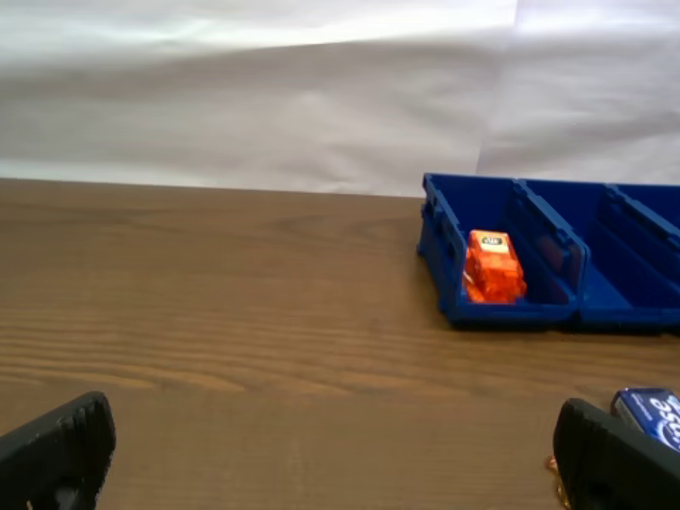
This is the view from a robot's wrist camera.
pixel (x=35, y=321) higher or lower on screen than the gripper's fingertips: higher
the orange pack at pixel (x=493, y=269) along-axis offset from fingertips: 286 millimeters
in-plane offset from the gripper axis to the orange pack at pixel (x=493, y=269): 127 millimeters to the right, 113 millimeters down
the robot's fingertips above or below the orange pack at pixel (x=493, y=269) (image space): below
